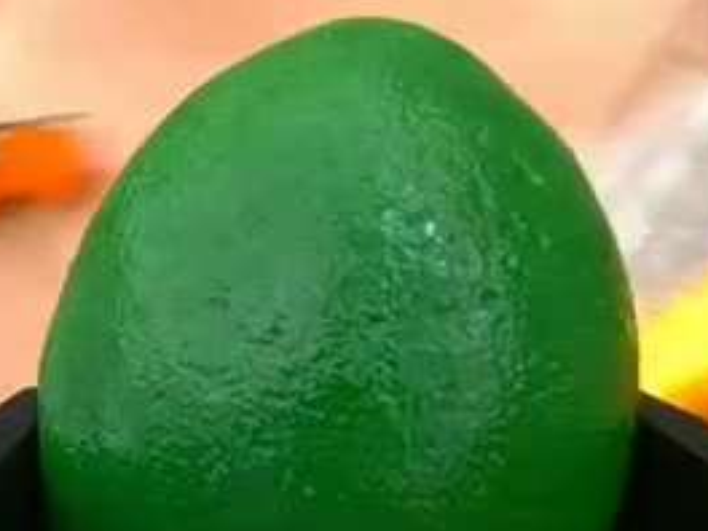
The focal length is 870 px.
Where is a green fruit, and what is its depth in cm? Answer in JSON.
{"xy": [341, 360], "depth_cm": 7.7}
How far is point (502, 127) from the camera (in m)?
0.084
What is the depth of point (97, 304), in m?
0.087
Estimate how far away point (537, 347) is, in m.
0.079
